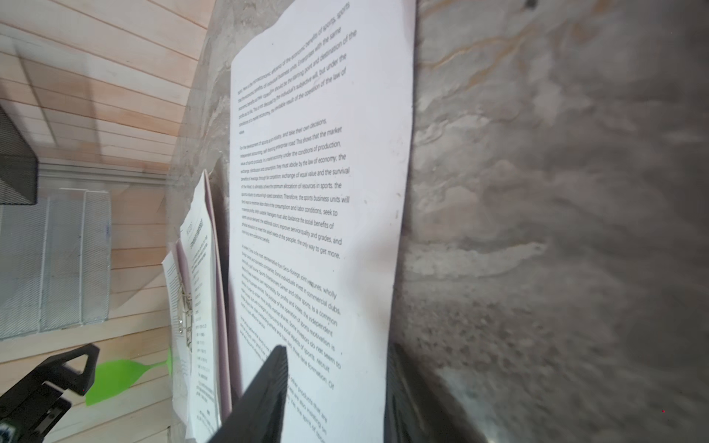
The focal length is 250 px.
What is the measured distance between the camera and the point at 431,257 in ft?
0.278

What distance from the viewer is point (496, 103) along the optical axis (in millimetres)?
70

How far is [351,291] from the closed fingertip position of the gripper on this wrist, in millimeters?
29

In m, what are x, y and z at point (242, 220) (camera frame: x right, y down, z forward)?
(-0.086, 0.002, 0.226)

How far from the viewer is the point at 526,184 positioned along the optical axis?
0.212 feet

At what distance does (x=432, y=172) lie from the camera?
8.4cm

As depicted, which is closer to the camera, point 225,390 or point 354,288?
point 354,288

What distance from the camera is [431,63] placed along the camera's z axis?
8.5 centimetres

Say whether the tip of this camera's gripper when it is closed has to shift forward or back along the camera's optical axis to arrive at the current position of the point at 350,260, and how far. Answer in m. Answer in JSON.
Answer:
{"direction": "forward", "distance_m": 0.021}

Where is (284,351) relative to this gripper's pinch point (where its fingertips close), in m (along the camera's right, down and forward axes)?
(-0.018, -0.005, -0.004)

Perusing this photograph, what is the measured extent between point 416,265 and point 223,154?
0.840 ft

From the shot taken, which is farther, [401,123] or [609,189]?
[401,123]

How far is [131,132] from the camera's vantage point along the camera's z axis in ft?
1.997

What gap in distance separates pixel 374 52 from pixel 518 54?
5.5 centimetres

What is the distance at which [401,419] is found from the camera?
8.4cm

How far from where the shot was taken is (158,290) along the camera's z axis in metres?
0.809

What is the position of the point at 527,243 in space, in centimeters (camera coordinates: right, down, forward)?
(5.0, 0.6, 6.4)

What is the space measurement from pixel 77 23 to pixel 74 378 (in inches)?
18.55

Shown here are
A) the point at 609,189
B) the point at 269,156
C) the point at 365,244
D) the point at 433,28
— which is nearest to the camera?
the point at 609,189

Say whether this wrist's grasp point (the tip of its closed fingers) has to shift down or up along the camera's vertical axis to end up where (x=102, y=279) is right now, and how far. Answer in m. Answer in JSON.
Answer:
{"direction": "down", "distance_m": 0.104}

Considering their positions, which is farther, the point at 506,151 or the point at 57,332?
the point at 57,332

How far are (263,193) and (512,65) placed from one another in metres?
0.164

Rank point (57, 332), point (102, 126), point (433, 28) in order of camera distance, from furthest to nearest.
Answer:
point (57, 332), point (102, 126), point (433, 28)

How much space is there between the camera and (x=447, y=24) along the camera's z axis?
8.0 centimetres

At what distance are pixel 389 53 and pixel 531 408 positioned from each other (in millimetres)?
116

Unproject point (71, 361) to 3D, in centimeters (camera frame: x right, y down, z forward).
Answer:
(-38.9, 19.9, 36.3)

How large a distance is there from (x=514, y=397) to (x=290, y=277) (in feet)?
0.395
